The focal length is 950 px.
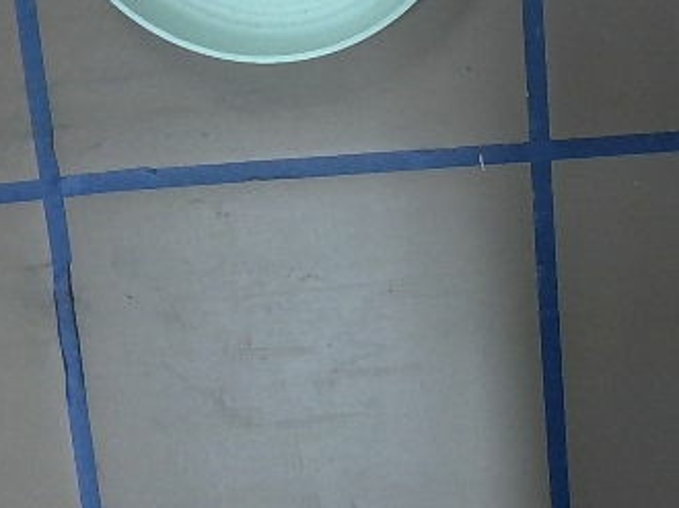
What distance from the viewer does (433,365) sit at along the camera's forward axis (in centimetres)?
48.5

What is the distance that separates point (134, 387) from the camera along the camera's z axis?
0.506 metres

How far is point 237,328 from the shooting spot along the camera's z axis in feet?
1.617

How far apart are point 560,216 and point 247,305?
16.3 centimetres

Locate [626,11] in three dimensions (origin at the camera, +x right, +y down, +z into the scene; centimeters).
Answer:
(13.7, -11.6, 43.8)

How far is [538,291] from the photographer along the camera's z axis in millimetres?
471

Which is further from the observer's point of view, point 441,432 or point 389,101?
point 441,432

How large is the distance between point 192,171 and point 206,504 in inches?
6.83

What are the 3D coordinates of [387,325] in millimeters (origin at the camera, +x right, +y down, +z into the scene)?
(25, 36, 483)

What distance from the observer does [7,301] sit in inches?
19.85

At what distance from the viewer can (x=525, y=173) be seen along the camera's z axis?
460 mm

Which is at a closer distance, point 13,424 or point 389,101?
point 389,101

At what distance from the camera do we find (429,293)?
1.567ft

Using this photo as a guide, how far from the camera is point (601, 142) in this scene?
17.80 inches

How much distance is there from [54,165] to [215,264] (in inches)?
3.61

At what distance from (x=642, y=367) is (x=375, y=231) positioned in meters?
0.152

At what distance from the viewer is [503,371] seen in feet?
1.578

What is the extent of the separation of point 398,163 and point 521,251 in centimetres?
7.6

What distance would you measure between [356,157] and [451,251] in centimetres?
6.6

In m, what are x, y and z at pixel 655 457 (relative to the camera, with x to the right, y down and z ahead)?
(0.162, 0.105, 0.480)

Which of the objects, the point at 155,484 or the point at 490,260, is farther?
the point at 155,484
